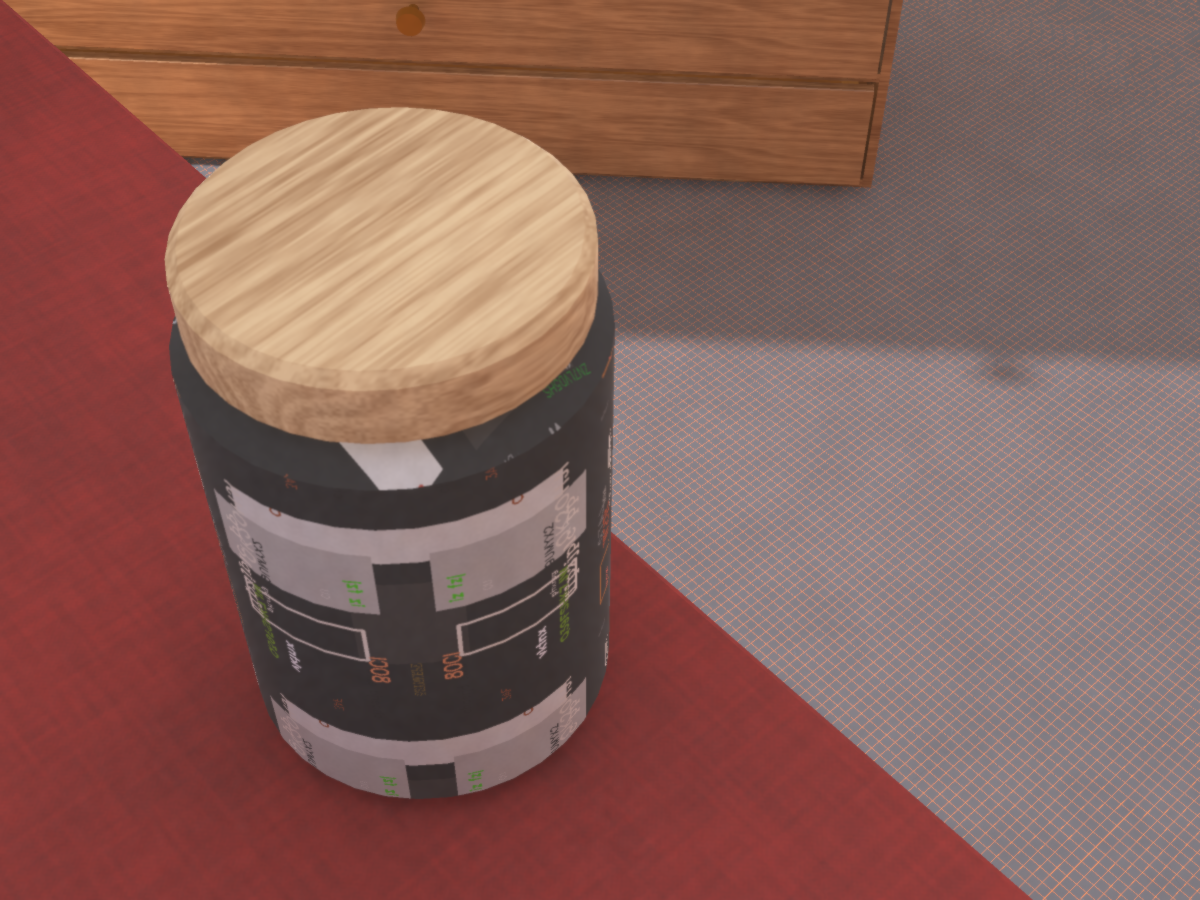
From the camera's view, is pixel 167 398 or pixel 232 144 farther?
pixel 232 144

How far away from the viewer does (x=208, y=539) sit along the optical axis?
1.131 ft

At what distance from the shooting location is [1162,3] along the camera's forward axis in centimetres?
182.2

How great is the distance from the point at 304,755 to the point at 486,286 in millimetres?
116

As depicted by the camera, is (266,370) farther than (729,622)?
No

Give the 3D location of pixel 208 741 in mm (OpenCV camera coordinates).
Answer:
(-78, 58, 310)

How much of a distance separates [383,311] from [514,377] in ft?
0.070

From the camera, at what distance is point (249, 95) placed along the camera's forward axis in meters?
1.534

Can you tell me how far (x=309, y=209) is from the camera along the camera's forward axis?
24.0 cm

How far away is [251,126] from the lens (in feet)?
5.125

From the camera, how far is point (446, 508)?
234mm

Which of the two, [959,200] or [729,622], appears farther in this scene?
[959,200]

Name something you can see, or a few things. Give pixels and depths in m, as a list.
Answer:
- jar (404, 439): 0.225 m

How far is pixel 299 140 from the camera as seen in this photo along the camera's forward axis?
0.828ft

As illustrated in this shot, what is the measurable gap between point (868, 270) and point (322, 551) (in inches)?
51.50

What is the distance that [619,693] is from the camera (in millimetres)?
318

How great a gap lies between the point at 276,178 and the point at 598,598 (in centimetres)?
9.6

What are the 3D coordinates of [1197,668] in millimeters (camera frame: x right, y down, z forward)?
(459, 168, 1192)
